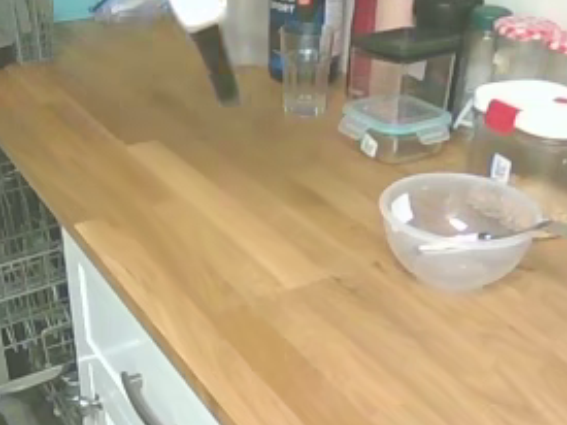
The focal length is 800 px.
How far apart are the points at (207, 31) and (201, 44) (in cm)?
1.3
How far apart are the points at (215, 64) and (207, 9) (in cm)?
8.7
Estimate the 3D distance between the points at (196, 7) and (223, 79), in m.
0.108
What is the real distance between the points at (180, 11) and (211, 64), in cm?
9.0
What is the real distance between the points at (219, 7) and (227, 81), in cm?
10.5
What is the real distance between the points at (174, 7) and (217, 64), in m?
0.097
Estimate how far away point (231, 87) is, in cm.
71.8
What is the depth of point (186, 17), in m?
0.613
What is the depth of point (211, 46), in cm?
67.9
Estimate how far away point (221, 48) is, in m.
0.683
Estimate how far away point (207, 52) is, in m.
0.683
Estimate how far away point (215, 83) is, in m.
0.710
